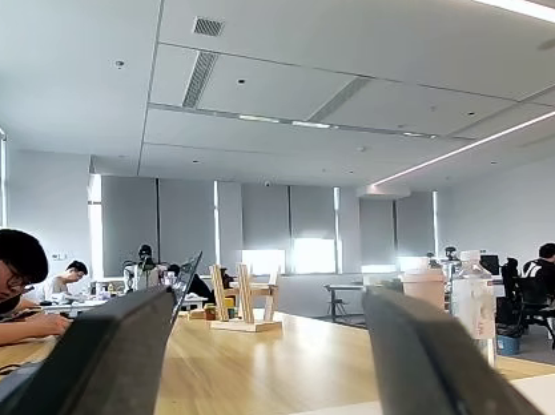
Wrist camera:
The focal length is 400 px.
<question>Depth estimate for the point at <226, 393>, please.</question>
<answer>Depth: 49.7 centimeters.</answer>
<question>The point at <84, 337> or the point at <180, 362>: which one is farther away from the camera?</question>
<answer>That would be the point at <180, 362>.</answer>
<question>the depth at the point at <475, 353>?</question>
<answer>Estimated at 6.1 centimeters.</answer>
